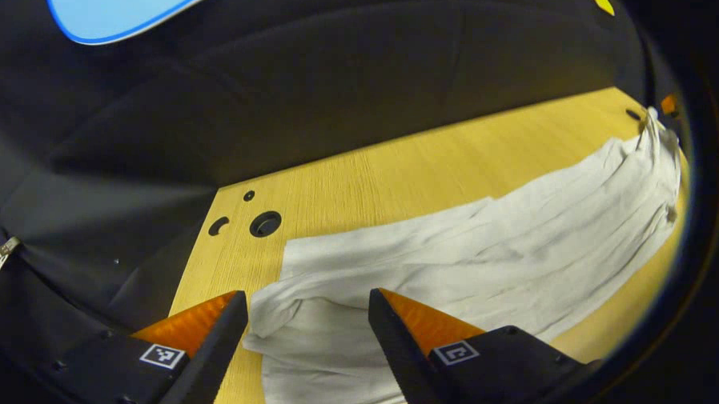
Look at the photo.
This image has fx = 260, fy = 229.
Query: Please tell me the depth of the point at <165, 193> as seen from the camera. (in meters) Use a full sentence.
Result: The range from the camera to the point at <165, 193> is 0.400 m.
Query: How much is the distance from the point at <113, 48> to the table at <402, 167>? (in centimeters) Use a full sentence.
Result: Taking depth into account, the point at <113, 48> and the table at <402, 167> are 45.6 cm apart.
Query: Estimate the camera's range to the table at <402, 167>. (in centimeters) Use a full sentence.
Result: The estimated depth of the table at <402, 167> from the camera is 39.2 cm.
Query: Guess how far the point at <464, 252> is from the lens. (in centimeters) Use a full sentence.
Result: The range from the camera to the point at <464, 252> is 24.9 cm.
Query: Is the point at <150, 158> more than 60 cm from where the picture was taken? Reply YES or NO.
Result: NO
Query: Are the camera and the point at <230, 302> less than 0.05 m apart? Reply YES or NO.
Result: NO
